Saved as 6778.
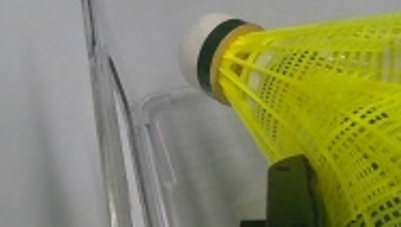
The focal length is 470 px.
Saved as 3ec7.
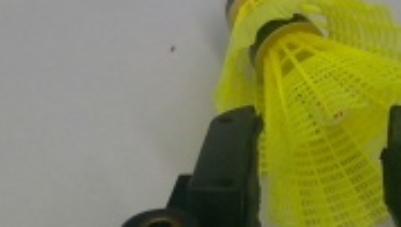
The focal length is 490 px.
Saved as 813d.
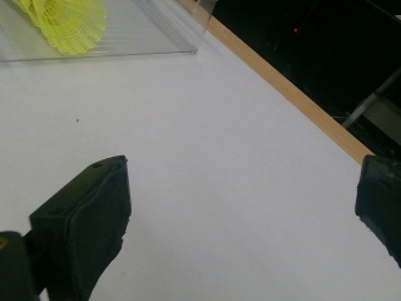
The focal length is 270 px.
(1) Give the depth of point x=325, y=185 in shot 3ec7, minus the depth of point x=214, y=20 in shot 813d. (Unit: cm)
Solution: -36.9 cm
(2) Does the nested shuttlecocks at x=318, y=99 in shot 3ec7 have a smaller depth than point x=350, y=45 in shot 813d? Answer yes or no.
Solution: Yes
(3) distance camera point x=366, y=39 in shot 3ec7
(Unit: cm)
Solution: 14.5 cm
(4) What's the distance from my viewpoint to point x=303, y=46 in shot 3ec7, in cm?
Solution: 13.5 cm
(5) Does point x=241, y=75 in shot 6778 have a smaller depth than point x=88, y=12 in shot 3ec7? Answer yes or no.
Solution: Yes
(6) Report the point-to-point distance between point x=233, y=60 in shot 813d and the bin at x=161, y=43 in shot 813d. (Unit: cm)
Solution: 11.1 cm
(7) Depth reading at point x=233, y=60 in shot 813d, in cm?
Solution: 40.2 cm
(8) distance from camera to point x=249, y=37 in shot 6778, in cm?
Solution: 13.3 cm
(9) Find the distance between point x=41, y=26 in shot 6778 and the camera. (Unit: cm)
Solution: 23.7 cm
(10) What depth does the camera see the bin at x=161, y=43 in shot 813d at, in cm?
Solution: 35.4 cm
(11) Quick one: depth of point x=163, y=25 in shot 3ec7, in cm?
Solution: 20.7 cm
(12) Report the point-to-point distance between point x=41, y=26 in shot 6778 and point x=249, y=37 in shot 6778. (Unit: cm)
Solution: 13.6 cm
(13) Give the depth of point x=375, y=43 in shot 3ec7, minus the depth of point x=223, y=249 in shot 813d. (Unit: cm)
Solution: -6.1 cm
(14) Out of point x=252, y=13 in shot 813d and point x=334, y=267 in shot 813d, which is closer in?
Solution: Point x=334, y=267 in shot 813d
